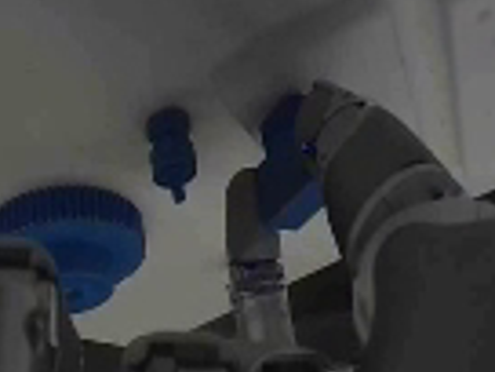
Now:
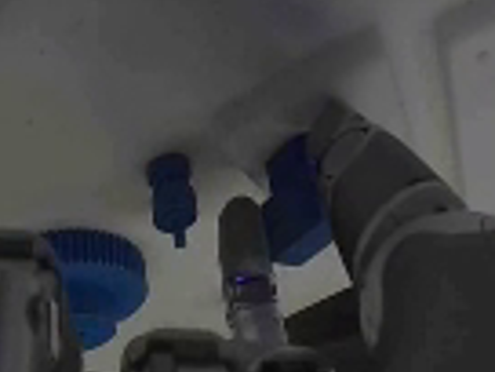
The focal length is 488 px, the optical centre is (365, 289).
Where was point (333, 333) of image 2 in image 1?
[325, 305]
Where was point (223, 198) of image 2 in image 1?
[225, 166]
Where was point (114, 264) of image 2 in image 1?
[112, 222]
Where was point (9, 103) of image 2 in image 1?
[9, 52]
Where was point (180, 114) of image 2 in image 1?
[180, 67]
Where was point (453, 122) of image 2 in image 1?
[453, 84]
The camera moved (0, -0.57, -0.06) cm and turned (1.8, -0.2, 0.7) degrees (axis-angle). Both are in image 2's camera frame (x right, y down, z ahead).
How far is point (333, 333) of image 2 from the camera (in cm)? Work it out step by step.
In image 1: (325, 305)
Lens distortion: too large to triangulate
Depth by eye: about 37.3 cm
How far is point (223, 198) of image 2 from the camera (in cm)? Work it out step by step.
In image 1: (225, 166)
Lens distortion: too large to triangulate
Depth by eye: about 16.5 cm
